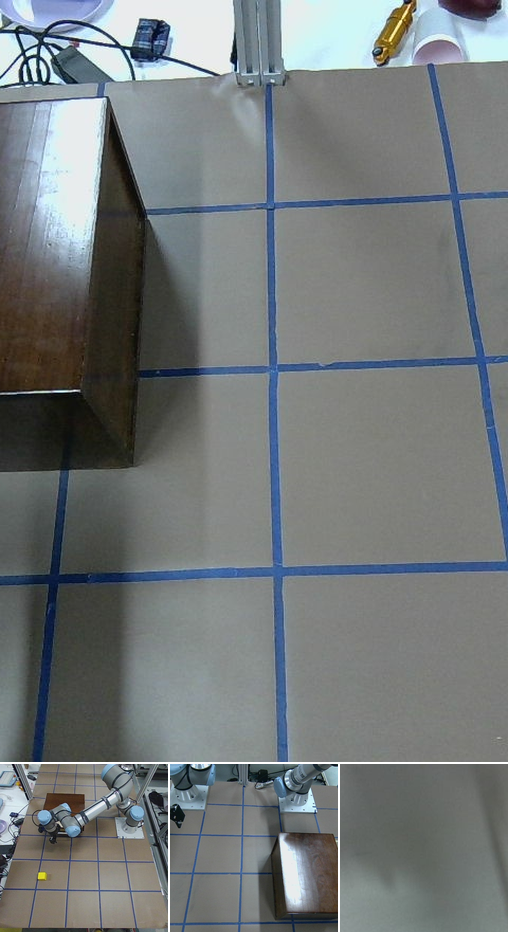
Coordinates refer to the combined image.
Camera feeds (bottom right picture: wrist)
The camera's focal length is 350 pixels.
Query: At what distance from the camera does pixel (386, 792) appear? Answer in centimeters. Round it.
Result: 26
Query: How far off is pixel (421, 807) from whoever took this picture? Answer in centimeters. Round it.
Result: 26
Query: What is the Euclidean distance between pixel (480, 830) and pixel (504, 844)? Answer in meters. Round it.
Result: 0.02
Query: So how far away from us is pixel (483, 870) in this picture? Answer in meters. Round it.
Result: 0.27
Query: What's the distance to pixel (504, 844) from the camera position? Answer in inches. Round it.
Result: 11
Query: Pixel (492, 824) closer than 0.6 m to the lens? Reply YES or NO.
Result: YES
